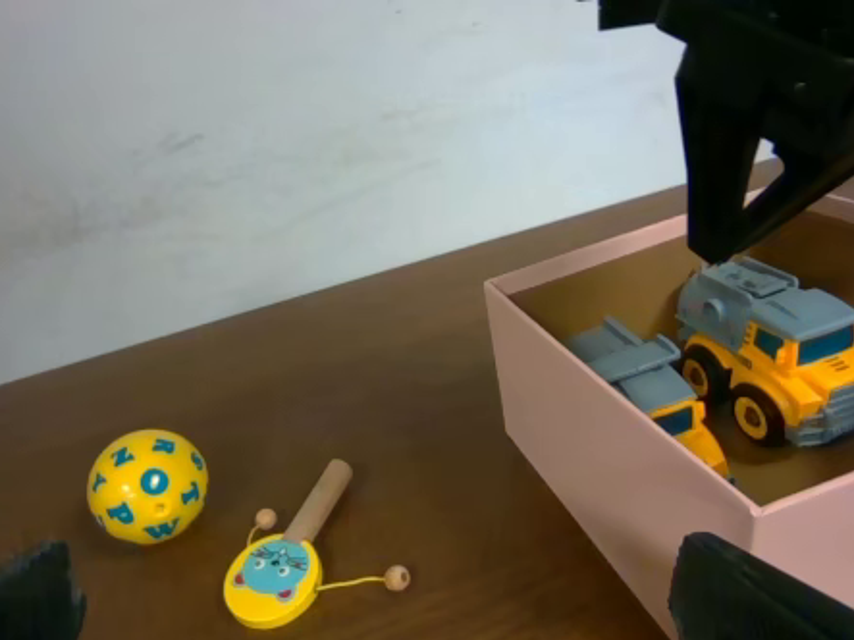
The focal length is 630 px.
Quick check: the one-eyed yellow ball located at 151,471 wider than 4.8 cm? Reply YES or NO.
YES
